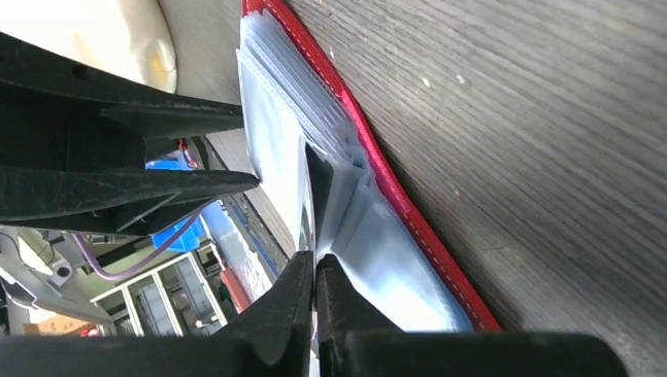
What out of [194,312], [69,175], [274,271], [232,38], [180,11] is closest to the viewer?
[69,175]

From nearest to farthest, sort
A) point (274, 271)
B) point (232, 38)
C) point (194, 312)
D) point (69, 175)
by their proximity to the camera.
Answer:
1. point (69, 175)
2. point (232, 38)
3. point (274, 271)
4. point (194, 312)

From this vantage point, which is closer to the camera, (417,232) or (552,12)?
(552,12)

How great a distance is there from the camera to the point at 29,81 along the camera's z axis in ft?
0.606

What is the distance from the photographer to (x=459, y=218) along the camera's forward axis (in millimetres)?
118

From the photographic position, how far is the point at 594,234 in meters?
0.081

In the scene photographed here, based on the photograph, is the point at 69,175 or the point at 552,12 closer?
the point at 552,12

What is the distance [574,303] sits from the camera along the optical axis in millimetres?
93

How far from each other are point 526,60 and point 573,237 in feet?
0.114

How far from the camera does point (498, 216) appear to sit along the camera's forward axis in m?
0.103

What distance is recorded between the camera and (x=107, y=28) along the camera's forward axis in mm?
360

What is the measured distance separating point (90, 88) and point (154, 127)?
3.8 centimetres

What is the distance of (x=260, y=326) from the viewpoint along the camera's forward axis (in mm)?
82

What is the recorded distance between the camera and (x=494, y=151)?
96mm

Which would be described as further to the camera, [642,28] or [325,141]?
[325,141]

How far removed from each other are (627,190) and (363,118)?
79 mm

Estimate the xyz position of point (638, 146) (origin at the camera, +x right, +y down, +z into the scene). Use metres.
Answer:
(0.046, -0.006, 0.068)

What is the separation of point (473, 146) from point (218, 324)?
4.323 metres

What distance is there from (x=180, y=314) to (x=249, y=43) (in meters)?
4.357

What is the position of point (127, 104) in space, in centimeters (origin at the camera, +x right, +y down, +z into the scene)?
(-9.5, -3.9, 20.5)

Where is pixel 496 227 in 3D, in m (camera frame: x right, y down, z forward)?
(0.038, 0.009, 0.105)

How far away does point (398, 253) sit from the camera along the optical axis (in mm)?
143

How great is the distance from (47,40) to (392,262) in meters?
0.375
